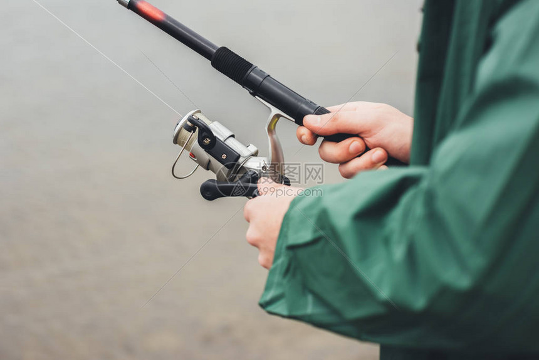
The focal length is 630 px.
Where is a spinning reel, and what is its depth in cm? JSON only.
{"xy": [229, 156], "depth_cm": 59.2}
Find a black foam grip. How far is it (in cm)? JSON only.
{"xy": [230, 64], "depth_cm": 59.1}
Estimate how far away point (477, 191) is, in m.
0.310
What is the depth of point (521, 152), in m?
0.302
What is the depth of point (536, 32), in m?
0.301
